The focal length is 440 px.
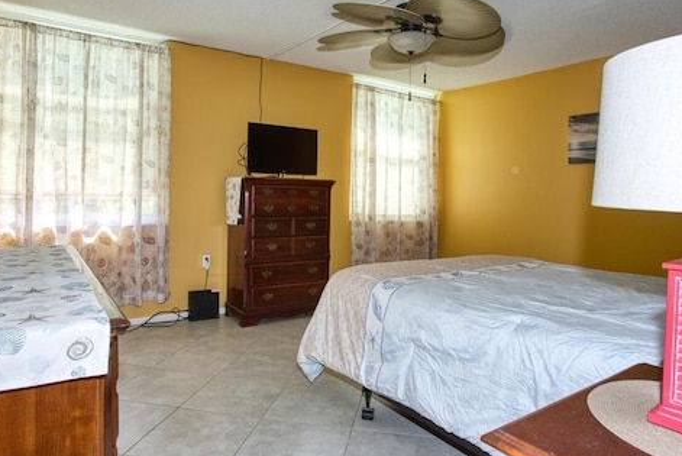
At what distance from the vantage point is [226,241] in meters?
4.12

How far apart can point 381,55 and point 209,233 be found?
2222 mm

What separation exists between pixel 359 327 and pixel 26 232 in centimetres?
257

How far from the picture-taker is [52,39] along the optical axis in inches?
124

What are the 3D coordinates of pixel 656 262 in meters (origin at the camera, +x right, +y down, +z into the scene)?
(2.60, 0.28, 3.68)

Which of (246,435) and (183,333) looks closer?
(246,435)

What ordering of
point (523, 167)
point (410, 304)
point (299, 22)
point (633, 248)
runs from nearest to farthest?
1. point (410, 304)
2. point (299, 22)
3. point (633, 248)
4. point (523, 167)

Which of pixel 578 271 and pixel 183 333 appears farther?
pixel 183 333

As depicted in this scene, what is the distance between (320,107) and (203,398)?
3083 millimetres

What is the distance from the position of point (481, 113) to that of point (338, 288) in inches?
136

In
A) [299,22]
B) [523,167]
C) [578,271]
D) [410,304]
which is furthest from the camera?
[523,167]

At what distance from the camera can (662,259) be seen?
11.8ft

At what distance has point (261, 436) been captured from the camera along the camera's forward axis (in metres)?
2.10

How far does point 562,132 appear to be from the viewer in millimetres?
4203

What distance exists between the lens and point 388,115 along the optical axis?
4927mm

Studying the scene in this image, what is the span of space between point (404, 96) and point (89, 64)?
3209 millimetres

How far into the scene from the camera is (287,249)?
3.89 meters

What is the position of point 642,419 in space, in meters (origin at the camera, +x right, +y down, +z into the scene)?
(0.53, 0.33, 0.80)

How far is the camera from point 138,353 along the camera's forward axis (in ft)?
10.0

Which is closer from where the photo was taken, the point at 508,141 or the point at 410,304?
the point at 410,304

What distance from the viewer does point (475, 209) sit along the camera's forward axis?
16.8 feet

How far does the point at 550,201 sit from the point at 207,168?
333 cm

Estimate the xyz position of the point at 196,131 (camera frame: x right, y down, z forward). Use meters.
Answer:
(-1.29, -0.87, 3.88)
